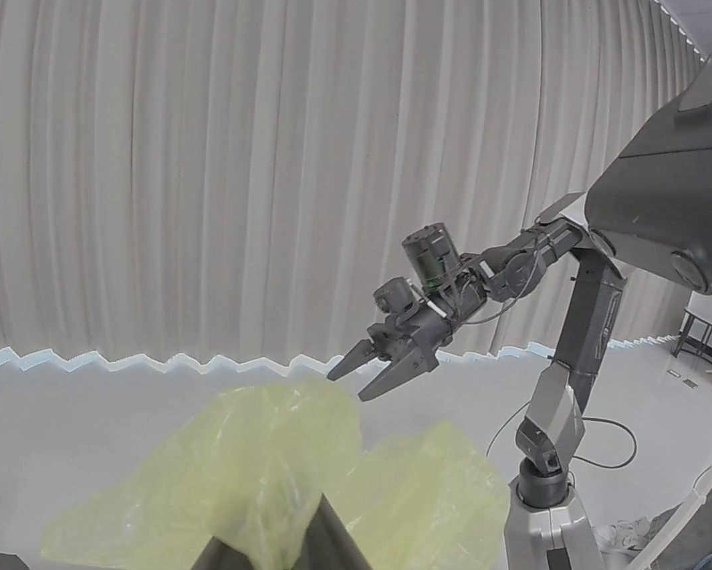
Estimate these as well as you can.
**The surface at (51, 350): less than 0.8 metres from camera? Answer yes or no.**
no

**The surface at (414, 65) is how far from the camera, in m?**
Measured from the camera, the surface at (414, 65) is 1.363 metres away.

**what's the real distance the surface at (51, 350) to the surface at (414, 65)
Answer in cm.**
A string stretched from the surface at (51, 350) to the surface at (414, 65) would measure 206.0 centimetres.

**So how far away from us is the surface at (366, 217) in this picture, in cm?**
Measured from the camera, the surface at (366, 217) is 147.6 centimetres away.

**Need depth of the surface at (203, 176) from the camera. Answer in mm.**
Along the camera's viewing axis, the surface at (203, 176) is 1191 millimetres out.

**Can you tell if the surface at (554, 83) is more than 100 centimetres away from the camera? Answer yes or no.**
yes

